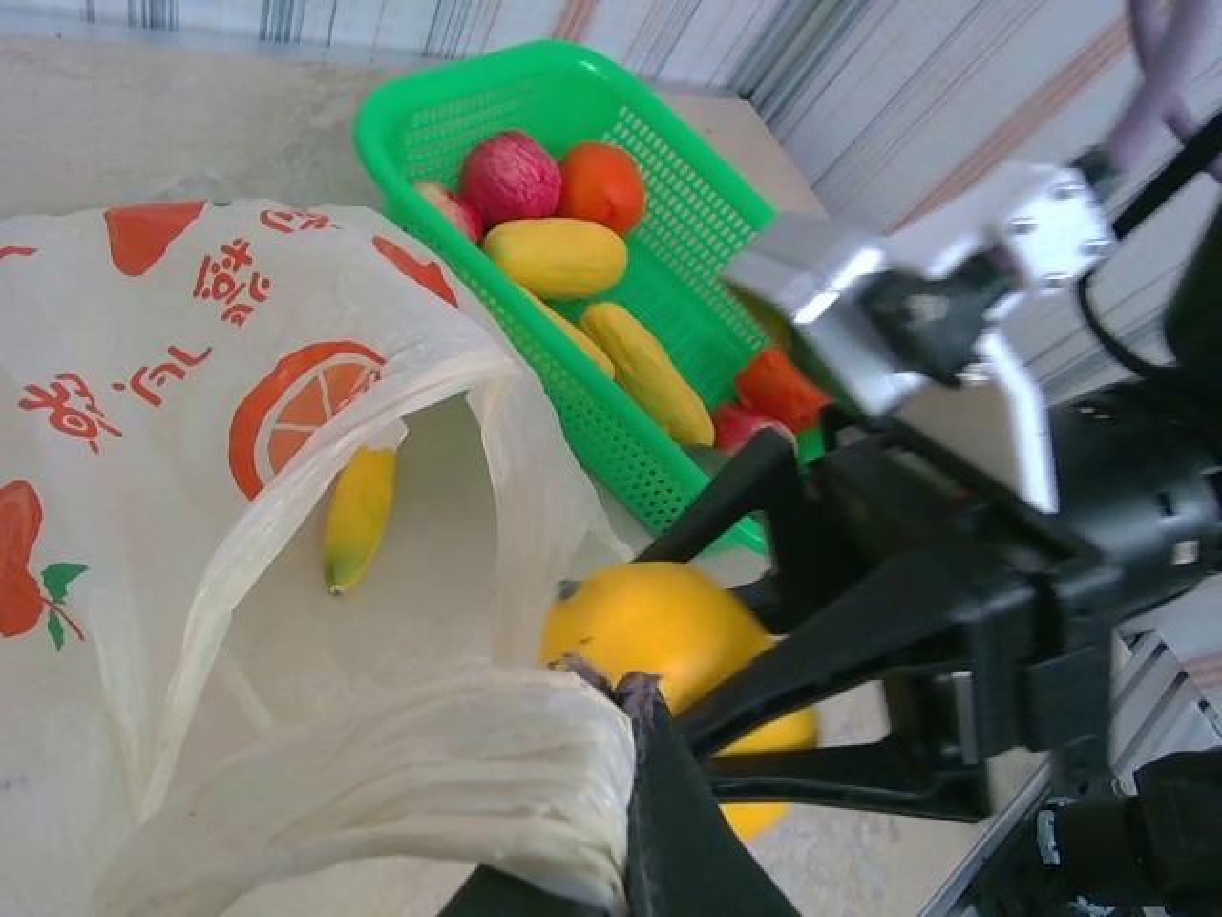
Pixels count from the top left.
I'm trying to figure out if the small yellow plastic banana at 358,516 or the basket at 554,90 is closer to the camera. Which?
small yellow plastic banana
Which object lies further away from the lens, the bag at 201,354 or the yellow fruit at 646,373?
yellow fruit
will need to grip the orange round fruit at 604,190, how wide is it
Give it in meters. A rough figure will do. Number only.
0.06
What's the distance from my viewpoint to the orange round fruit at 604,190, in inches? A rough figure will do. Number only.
21
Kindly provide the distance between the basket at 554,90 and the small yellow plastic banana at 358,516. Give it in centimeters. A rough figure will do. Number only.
37
